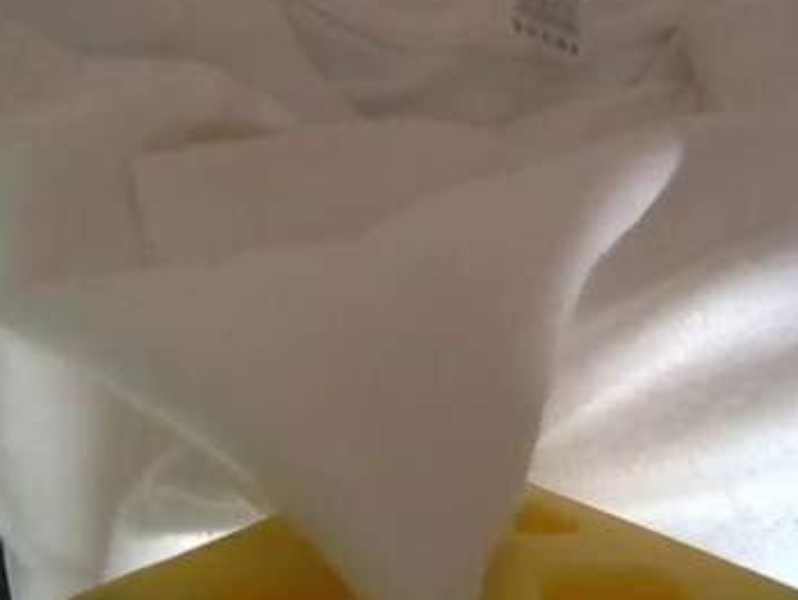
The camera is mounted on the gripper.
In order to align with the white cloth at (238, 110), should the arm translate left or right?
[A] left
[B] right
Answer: A
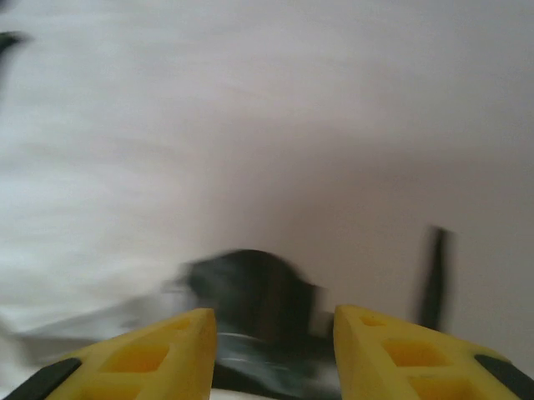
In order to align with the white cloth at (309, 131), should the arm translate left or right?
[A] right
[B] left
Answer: A
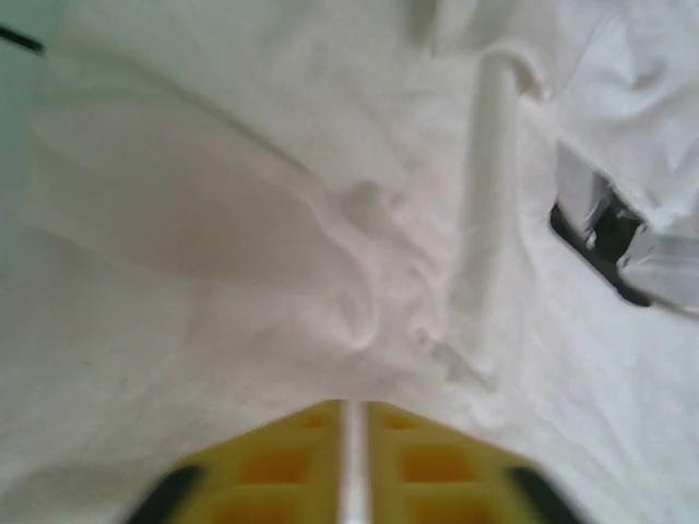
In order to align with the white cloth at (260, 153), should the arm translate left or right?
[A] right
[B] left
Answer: B
